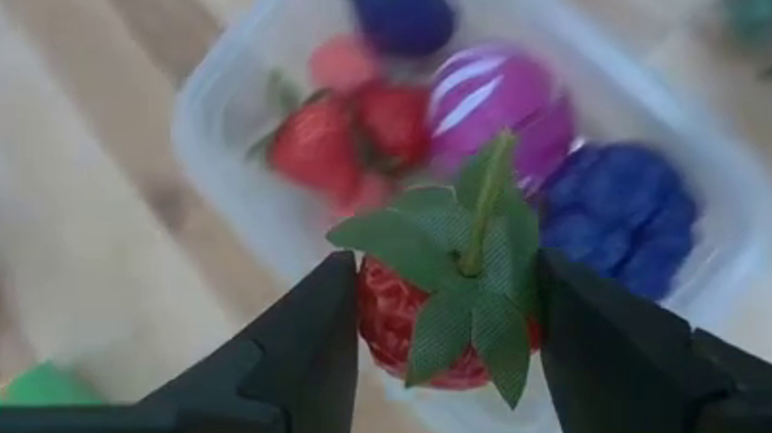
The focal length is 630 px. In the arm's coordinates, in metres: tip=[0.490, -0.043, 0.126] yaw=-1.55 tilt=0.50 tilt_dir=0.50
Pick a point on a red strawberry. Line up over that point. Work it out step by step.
Red strawberry: at (431, 320)
Spot straight below the gripper: (448, 272)
Offset right in the image ≈ 0.000 m
Offset up in the image ≈ -0.006 m
Image right, in the arm's axes = (cos(yaw), sin(yaw)) = (cos(-1.55), sin(-1.55)) = (0.021, -1.000)
Image up, in the arm's axes = (-sin(yaw), cos(yaw)) = (1.000, 0.021)
Move = offset right × image right + offset up × image up = 0.000 × (0.021, -1.000) + (-0.006) × (1.000, 0.021) = (-0.006, 0.000) m
Goal = tip + move = (0.490, -0.043) + (-0.006, 0.000) = (0.484, -0.043) m
Length of the move = √((-0.006)² + 0.000²) = 0.006 m
Lined up before moving (within 0.02 m)? 0.006 < 0.02, so yes
